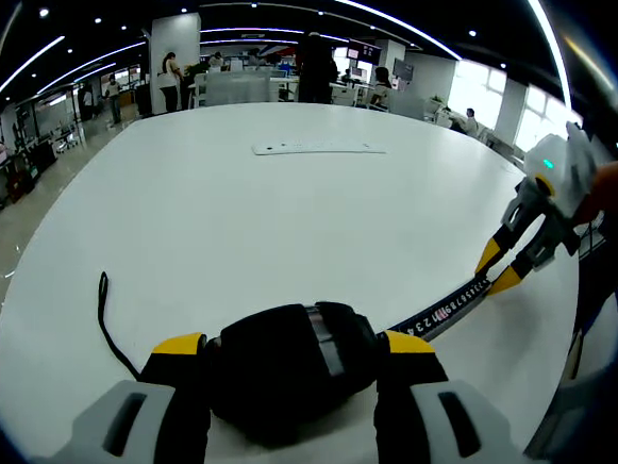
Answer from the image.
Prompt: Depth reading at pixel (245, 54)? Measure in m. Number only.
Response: 4.76

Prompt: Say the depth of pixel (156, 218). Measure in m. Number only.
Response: 0.23

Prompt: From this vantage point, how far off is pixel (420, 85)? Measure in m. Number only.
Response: 5.08

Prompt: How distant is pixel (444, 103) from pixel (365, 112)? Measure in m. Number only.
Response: 5.64

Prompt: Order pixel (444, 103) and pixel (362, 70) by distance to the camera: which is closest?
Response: pixel (362, 70)

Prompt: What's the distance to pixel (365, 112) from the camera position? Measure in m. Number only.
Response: 0.94

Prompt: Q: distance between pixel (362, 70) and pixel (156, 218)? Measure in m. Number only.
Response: 4.16

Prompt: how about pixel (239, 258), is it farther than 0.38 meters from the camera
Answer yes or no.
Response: No

